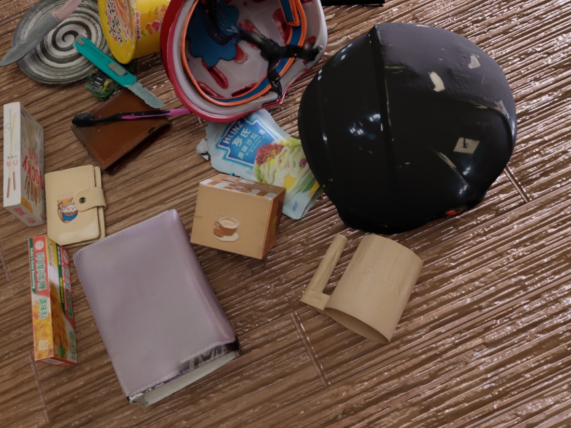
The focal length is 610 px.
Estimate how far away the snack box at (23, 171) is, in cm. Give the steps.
Opposite edges: (20, 102), (23, 223)
Physical size ~ 16.9 cm
Size in the image = sqrt((23 - 20)**2 + (223 - 102)**2) = 121 px
Distance = focal length * physical size / size in the image = 610 * 16.9 / 121 = 85.2 cm
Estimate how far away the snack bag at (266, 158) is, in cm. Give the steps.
Opposite edges: (209, 123), (320, 195)
Physical size ~ 18.2 cm
Size in the image = sqrt((320 - 209)**2 + (195 - 123)**2) = 132 px
Distance = focal length * physical size / size in the image = 610 * 18.2 / 132 = 84.1 cm
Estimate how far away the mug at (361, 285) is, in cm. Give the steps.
Opposite edges: (391, 239), (346, 328)
Physical size ~ 12.1 cm
Size in the image = sqrt((391 - 346)**2 + (328 - 239)**2) = 100 px
Distance = focal length * physical size / size in the image = 610 * 12.1 / 100 = 73.8 cm
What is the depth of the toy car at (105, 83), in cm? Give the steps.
Opposite edges: (86, 78), (135, 69)
Physical size ~ 7.5 cm
Size in the image = sqrt((135 - 86)**2 + (78 - 69)**2) = 50 px
Distance = focal length * physical size / size in the image = 610 * 7.5 / 50 = 91.5 cm
